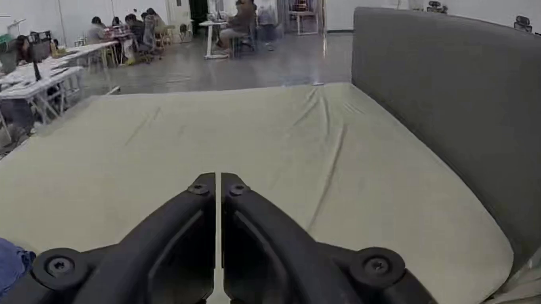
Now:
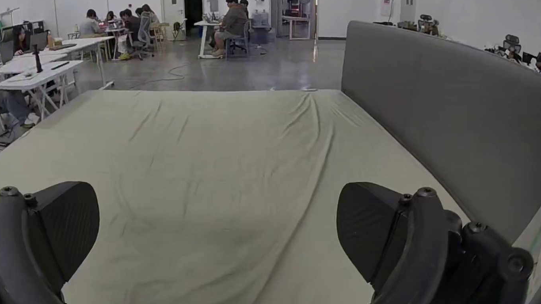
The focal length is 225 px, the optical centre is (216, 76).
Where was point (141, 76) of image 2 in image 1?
[149, 80]
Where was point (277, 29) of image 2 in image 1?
[285, 25]
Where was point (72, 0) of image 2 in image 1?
[78, 9]
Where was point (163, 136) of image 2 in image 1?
[159, 140]
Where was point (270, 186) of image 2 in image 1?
[272, 193]
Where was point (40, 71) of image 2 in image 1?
[38, 78]
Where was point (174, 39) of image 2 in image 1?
[181, 41]
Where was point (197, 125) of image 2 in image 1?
[195, 127]
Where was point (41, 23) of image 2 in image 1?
[48, 33]
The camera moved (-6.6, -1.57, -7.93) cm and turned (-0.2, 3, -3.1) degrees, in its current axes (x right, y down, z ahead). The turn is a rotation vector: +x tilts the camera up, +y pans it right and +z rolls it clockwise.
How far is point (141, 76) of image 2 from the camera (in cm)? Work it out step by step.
In image 1: (149, 80)
Lens distortion: small
Corrected for the turn = (149, 80) rotated by (0.2, -3, 3.1) degrees = (136, 75)
Disparity in x = 136 − 141 = -5 px, too small to triangulate
Depth by eye ≈ 369.2 cm
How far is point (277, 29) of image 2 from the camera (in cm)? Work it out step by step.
In image 1: (285, 25)
Lens distortion: small
Corrected for the turn = (285, 25) rotated by (0.2, -3, 3.1) degrees = (275, 28)
Disparity in x = 275 − 277 = -2 px, too small to triangulate
Depth by eye ≈ 723.1 cm
